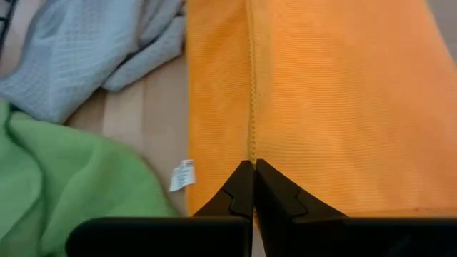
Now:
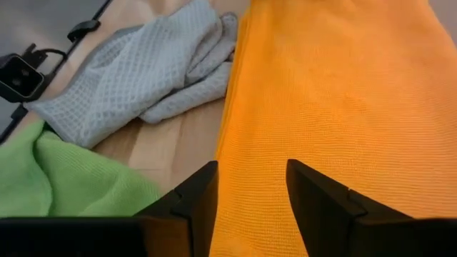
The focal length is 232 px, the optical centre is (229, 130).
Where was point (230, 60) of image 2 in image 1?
[182, 14]
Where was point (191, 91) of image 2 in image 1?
[145, 54]
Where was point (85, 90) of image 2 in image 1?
[39, 63]
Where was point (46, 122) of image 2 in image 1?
[10, 103]
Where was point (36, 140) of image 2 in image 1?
[7, 123]
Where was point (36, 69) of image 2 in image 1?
out of view
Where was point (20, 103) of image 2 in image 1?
out of view
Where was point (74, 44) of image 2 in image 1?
[11, 5]
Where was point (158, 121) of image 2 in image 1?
[120, 87]
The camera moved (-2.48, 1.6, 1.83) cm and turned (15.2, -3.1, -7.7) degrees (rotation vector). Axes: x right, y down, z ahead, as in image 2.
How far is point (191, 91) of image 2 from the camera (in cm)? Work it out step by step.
In image 1: (145, 54)
Lens distortion: small
Corrected for the turn = (145, 54) rotated by (-15.2, 3.1, 7.7) degrees = (169, 110)
Parallax in x = 169 - 191 = -22 px
Pixels from centre = 169 - 229 = -60 px
Depth = (focal length · move right - pixels from centre · move ahead) / parallax = (232 · (-2.48) - (-60) · 1.83) / (-22) = (-575.36 - (-109.8)) / (-22) = -465.56 / (-22) = 21.2 cm
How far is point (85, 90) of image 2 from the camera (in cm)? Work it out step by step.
In image 1: (39, 63)
Lens distortion: small
Corrected for the turn = (39, 63) rotated by (-15.2, 3.1, 7.7) degrees = (74, 106)
Parallax in y = 106 - 90 = 16 px
Pixels from centre = 106 - 130 = -24 px
Depth = (focal length · move down - pixels from centre · move ahead) / parallax = (232 · 1.6 - (-24) · 1.83) / 16 = (371.2 - (-43.92)) / 16 = 415.12 / 16 = 25.9 cm
